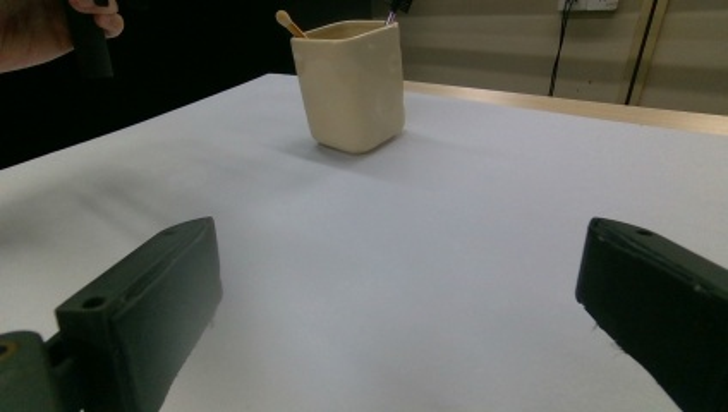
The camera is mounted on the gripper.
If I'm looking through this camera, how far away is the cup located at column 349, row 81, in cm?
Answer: Close to 32.3 cm.
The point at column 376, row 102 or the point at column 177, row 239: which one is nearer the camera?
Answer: the point at column 177, row 239
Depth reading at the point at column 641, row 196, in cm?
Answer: Maybe 26.2 cm.
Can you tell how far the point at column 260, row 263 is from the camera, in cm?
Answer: 25.7 cm, roughly.
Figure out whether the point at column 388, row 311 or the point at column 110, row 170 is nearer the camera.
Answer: The point at column 388, row 311, it seems.
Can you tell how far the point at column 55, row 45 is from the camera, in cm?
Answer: 30.5 cm, roughly.
